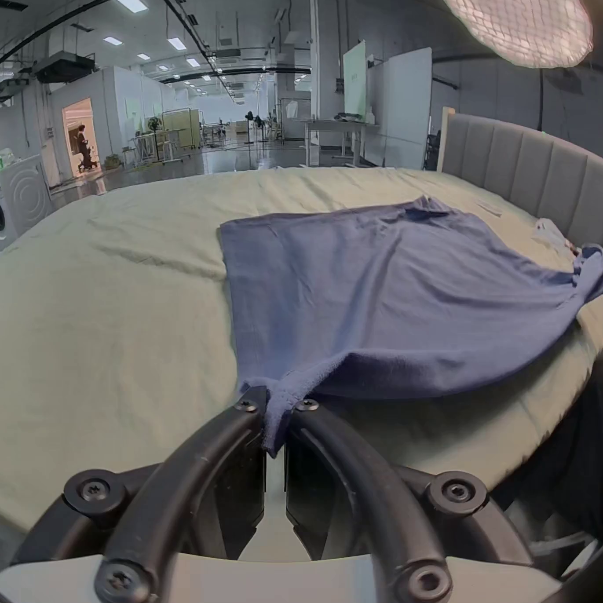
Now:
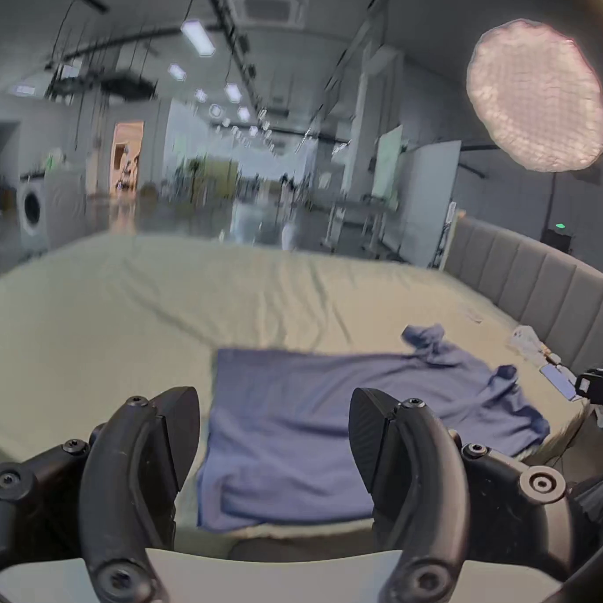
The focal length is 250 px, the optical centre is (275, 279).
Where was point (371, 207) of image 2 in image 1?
[347, 124]
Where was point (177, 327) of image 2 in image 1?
[155, 265]
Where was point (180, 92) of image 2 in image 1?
[121, 59]
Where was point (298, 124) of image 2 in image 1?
[253, 61]
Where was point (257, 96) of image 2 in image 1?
[204, 43]
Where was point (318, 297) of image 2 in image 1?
[322, 201]
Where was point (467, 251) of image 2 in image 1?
[465, 148]
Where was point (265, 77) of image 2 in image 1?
[208, 22]
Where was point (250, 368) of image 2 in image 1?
[264, 290]
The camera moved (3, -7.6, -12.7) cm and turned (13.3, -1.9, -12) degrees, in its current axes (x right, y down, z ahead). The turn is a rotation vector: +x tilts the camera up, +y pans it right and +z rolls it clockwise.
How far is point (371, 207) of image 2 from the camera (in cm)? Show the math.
Match in image 1: (347, 124)
Lens distortion: too large to triangulate
Depth by eye ≈ 337.0 cm
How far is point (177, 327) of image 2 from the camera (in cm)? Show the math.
Match in image 1: (155, 265)
Lens distortion: too large to triangulate
Depth by eye ≈ 50.2 cm
